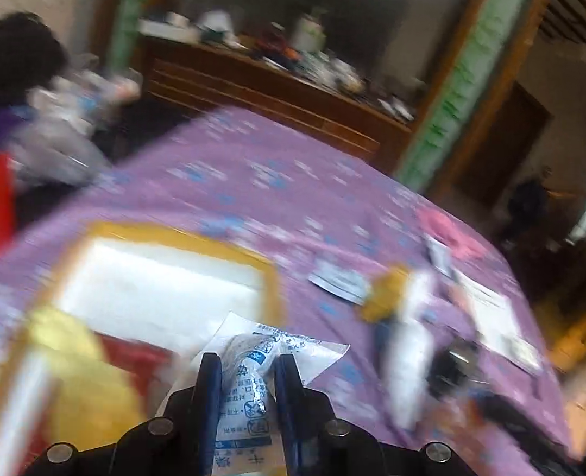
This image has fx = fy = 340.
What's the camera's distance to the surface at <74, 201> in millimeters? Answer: 325 millimetres
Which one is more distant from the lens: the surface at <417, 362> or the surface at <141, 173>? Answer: the surface at <141, 173>
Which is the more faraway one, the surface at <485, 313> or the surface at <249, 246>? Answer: the surface at <485, 313>
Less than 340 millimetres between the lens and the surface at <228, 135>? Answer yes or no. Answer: no
